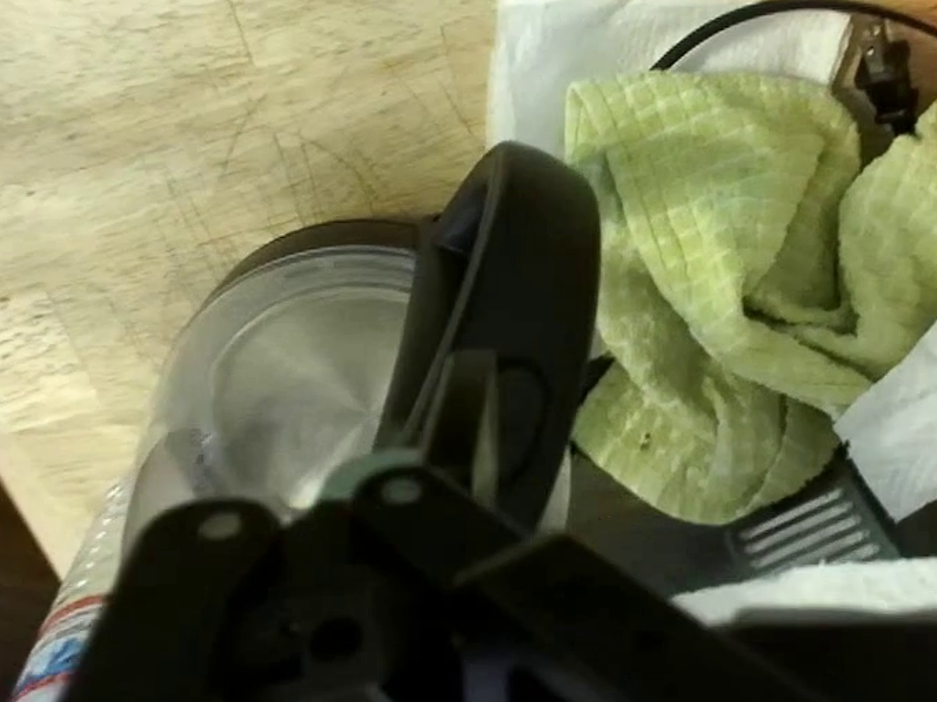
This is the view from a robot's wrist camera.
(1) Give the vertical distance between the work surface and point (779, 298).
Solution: It's 6.2 centimeters up.
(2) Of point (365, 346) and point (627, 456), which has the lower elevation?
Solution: Point (627, 456) is lower.
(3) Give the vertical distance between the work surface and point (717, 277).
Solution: It's 7.9 centimeters up.
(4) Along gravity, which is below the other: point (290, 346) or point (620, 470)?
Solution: Point (620, 470) is lower.
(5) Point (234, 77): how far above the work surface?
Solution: Its height is 0.0 centimeters.
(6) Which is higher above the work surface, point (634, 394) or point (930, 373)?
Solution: It's point (930, 373).
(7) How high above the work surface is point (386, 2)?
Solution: Its height is 0.0 centimeters.
